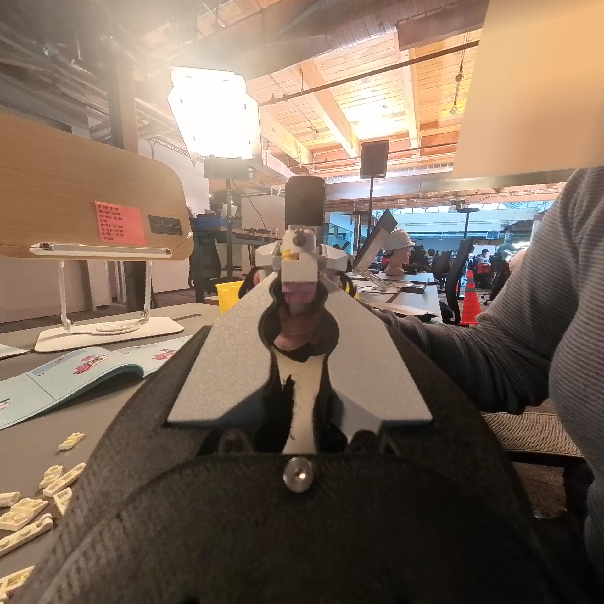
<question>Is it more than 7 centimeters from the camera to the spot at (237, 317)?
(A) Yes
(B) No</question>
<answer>A</answer>
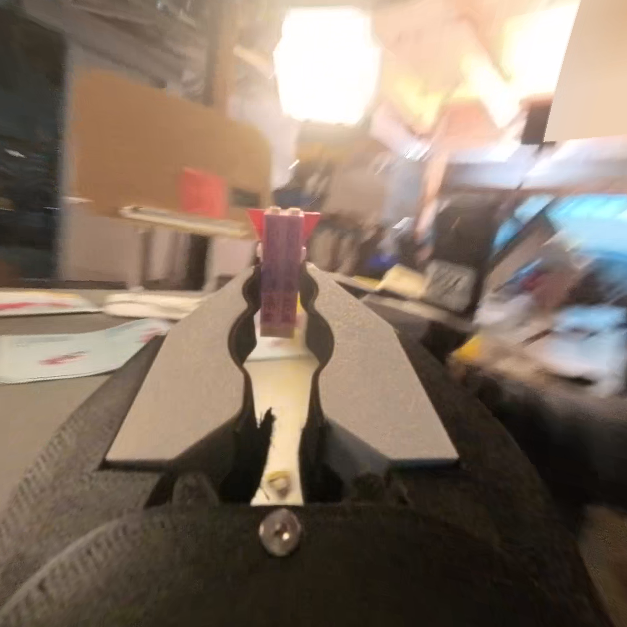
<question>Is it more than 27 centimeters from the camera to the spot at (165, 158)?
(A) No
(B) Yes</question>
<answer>B</answer>
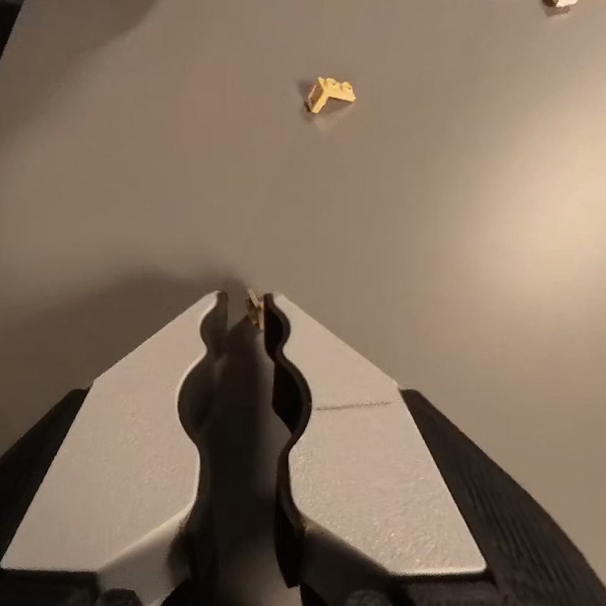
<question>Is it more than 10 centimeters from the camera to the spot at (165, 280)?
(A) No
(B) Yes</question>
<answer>B</answer>
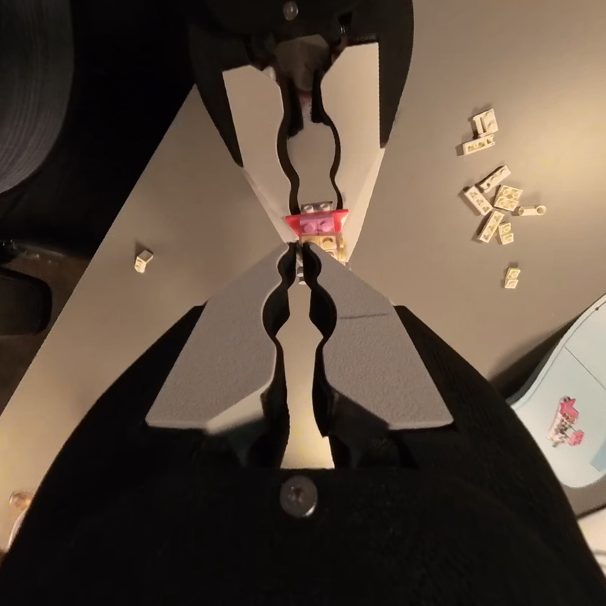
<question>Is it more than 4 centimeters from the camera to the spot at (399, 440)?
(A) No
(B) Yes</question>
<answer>B</answer>
